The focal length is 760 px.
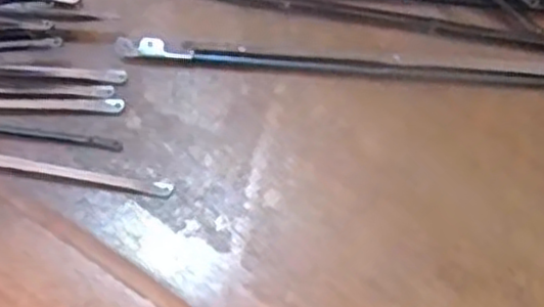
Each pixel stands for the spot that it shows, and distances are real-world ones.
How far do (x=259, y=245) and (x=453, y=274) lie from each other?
0.215 ft

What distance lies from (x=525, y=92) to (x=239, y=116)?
10.2 cm

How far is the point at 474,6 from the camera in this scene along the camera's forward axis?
0.286m

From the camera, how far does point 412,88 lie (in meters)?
0.277

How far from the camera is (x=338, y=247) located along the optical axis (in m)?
0.254

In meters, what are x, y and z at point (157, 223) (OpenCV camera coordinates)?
(-0.040, 0.024, 0.261)

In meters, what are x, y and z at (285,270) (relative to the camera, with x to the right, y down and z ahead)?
(0.005, 0.039, 0.252)

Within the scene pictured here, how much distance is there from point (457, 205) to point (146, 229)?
107mm

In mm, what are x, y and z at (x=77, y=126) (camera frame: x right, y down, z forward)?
(-69, -9, 270)

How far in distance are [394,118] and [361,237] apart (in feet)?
0.152

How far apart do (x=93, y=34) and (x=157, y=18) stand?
2.5 centimetres

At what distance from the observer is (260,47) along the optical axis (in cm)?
28.3

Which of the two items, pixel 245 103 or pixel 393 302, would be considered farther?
pixel 245 103

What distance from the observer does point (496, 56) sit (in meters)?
0.281

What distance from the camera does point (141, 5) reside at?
29.1 cm

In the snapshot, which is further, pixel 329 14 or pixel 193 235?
pixel 329 14

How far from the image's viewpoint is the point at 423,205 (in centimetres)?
25.8

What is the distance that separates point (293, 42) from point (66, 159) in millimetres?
92

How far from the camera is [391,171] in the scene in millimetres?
264

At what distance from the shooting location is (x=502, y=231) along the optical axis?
25.6 cm

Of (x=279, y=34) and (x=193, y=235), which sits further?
(x=279, y=34)
